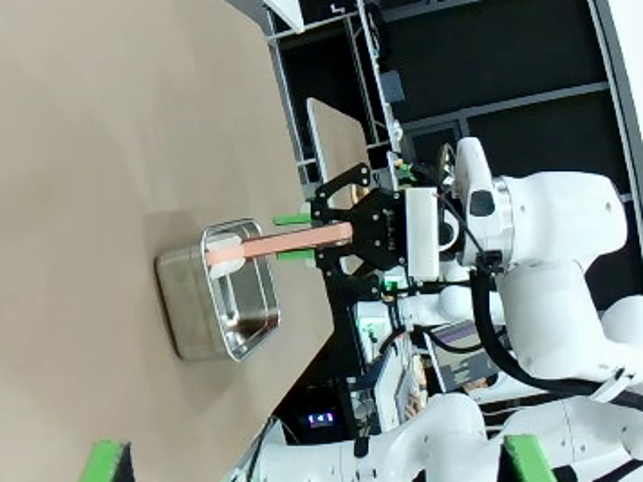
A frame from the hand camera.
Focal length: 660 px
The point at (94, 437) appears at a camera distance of 43 cm.
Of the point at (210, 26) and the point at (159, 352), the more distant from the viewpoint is the point at (210, 26).
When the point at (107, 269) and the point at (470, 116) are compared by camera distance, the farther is the point at (470, 116).
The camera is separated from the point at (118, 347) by 50 cm.
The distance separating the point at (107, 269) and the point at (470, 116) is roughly 374 cm.
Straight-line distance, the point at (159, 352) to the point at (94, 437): 13 cm.
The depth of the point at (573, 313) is 63 cm.
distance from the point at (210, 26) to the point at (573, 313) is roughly 61 cm
